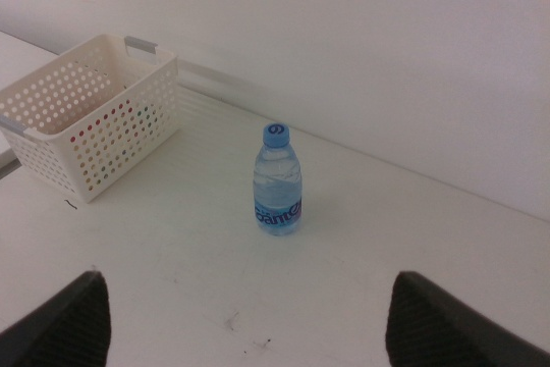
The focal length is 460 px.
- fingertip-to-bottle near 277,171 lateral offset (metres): 0.06 right
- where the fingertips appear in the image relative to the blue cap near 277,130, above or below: below
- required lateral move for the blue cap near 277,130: right
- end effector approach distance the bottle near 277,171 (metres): 0.42
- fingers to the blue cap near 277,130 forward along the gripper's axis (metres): 0.41
